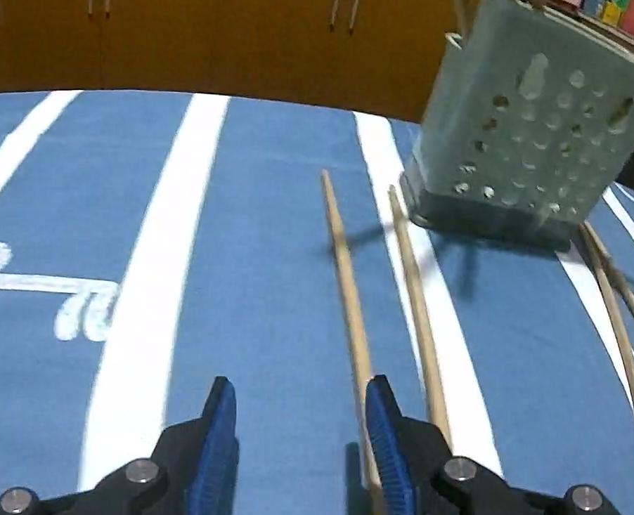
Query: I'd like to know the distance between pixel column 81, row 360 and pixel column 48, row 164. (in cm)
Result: 15.5 cm
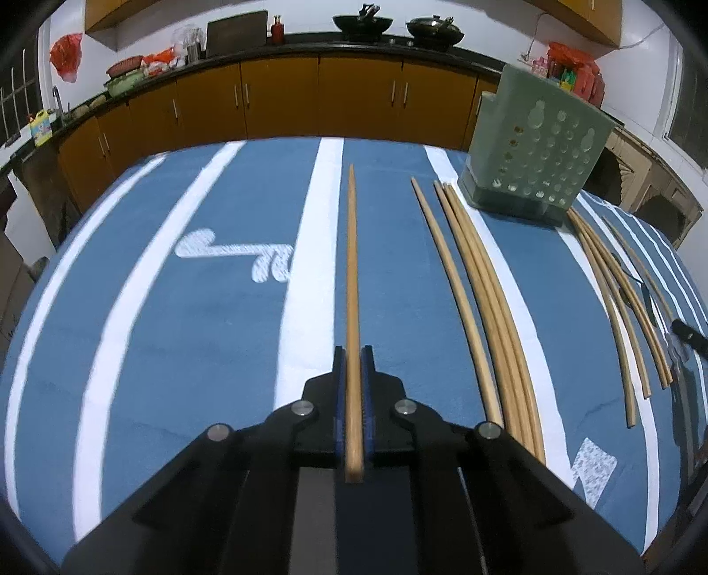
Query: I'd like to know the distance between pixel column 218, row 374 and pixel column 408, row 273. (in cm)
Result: 13.0 cm
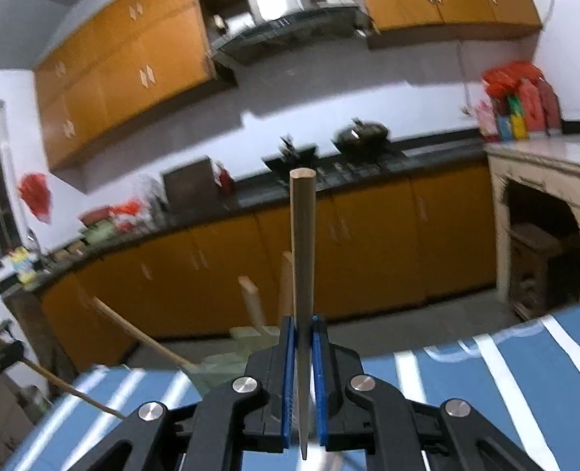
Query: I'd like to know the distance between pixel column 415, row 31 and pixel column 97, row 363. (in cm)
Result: 270.0 cm
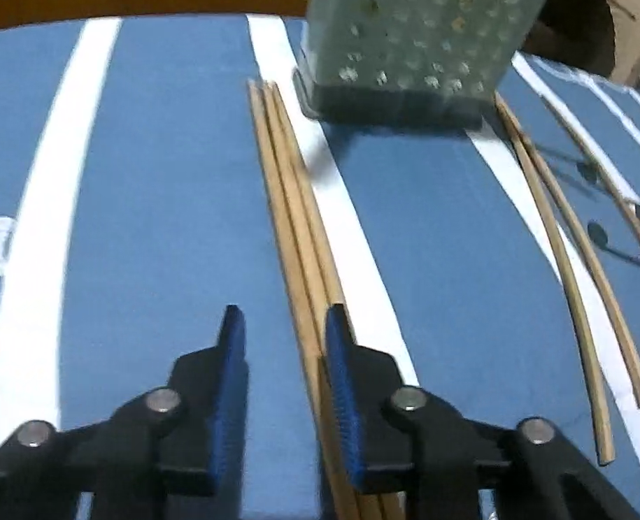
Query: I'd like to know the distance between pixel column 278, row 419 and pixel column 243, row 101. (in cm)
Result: 18.2 cm
